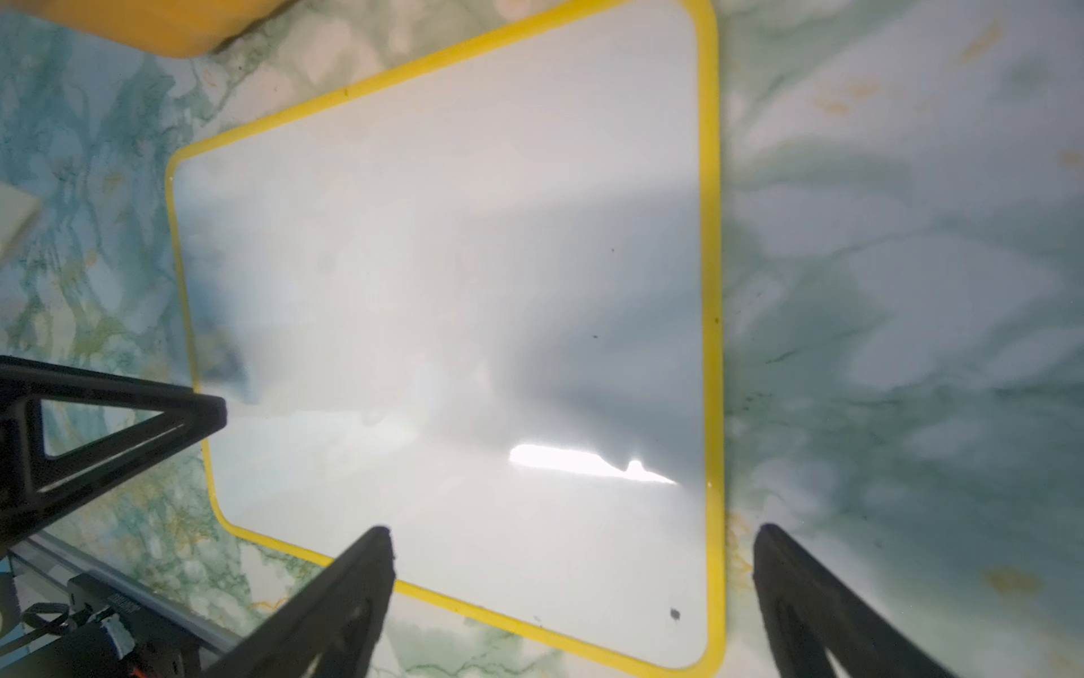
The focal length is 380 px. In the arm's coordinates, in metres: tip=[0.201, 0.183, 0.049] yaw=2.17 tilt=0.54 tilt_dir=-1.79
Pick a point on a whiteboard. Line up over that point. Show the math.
Whiteboard: pixel (442, 241)
Where the gripper would land: (605, 477)
Gap right in the image ≈ -0.068 m
Gap up in the image ≈ 0.080 m
Image right, in the arm's axes = (cos(yaw), sin(yaw)) = (cos(2.17), sin(2.17)) = (-0.564, 0.826)
Image up, in the arm's axes = (-sin(yaw), cos(yaw)) = (-0.826, -0.564)
Move = gap right × image right + gap up × image up = -0.068 × (-0.564, 0.826) + 0.080 × (-0.826, -0.564) = (-0.028, -0.101) m
New position = tip + move = (0.201, 0.183) + (-0.028, -0.101) = (0.173, 0.082) m
Length of the move = √((-0.028)² + (-0.101)²) = 0.105 m
Lined up to begin with (within 0.02 m)? 0.105 ≥ 0.02, so no
